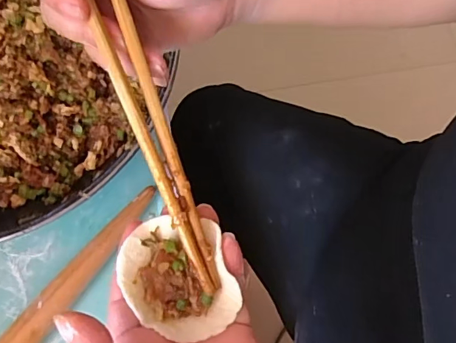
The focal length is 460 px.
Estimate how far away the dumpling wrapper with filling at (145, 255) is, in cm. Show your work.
Edge pixels: (167, 215), (168, 340)
Actual size: about 6.1 cm
Size in pixels = sqrt((168 - 167)^2 + (340 - 215)^2) = 125 px
Depth = focal length * actual size / size in pixels = 460 * 6.1 / 125 = 22.4 cm
